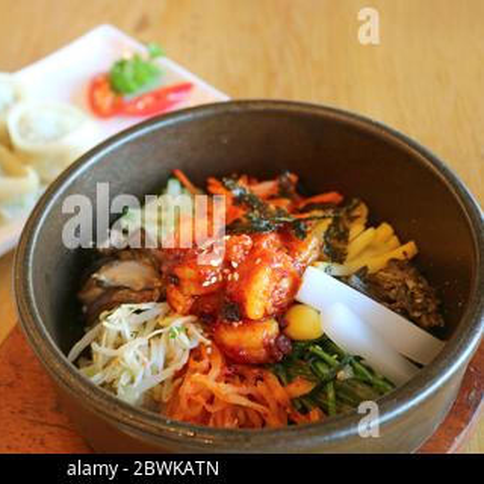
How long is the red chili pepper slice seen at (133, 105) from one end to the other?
2.1 inches
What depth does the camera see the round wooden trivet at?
16.2 inches
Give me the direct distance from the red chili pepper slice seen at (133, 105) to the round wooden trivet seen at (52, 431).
9.6 inches
